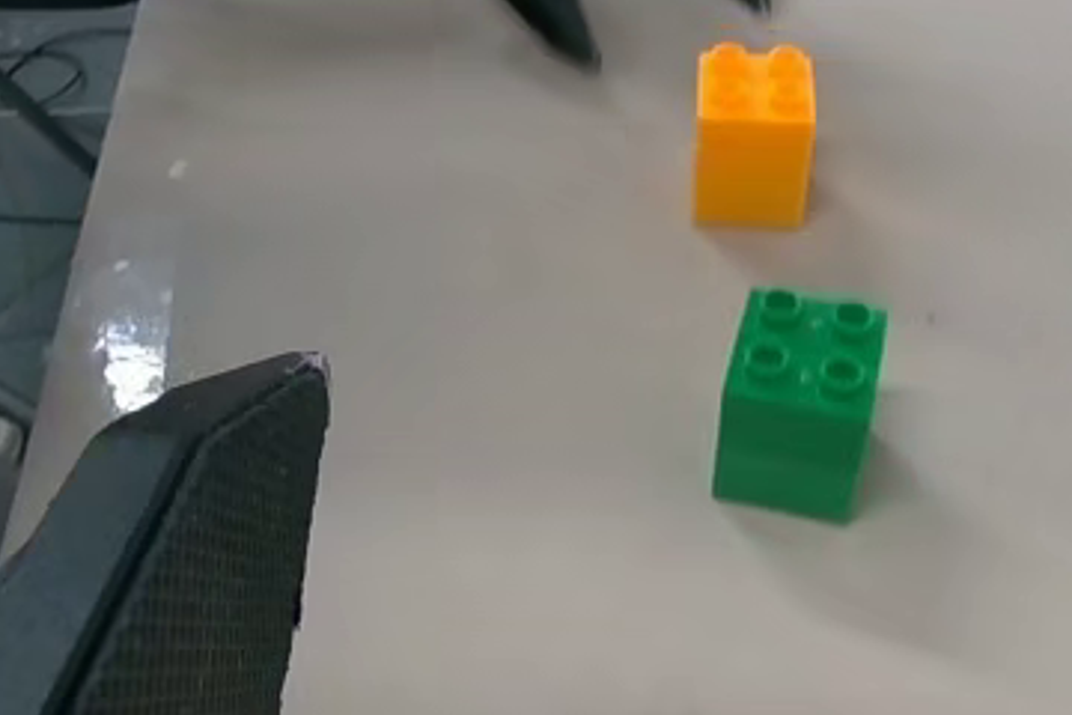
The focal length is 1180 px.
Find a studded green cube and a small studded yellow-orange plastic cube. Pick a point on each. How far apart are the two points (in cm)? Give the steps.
Studded green cube: at (808, 358), depth ~ 24.0 cm
Small studded yellow-orange plastic cube: at (754, 90), depth ~ 30.8 cm
Gap in the image plane ~ 6.5 cm
Depth gap = 30.8 - 24.0 = 6.8 cm
Straight-line distance = sqrt(gap in the image plane**2 + depth gap**2) = sqrt(6.5**2 + 6.8**2) = 9.4 cm
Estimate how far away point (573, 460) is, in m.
0.267
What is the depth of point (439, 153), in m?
0.347
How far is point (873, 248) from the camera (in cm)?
31.8
